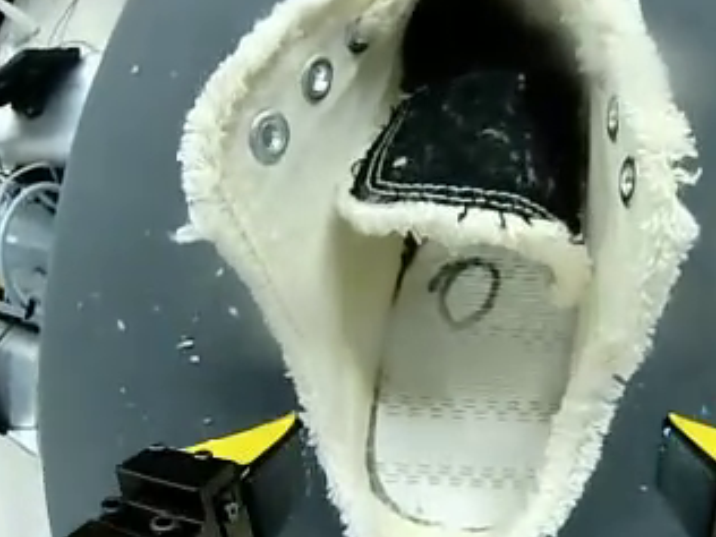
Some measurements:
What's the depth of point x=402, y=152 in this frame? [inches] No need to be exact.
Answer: roughly 4 in
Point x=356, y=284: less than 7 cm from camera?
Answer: no
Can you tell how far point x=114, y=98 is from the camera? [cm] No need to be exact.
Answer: roughly 21 cm
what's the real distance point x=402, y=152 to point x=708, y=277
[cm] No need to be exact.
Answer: roughly 13 cm
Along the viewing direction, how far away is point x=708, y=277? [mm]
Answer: roughly 147 mm
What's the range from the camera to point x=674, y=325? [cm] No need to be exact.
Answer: roughly 15 cm
